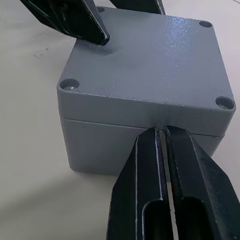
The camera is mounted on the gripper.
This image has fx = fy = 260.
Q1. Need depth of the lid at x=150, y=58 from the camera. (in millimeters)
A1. 113 mm.

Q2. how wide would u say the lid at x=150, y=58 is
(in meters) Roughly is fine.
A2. 0.07 m.

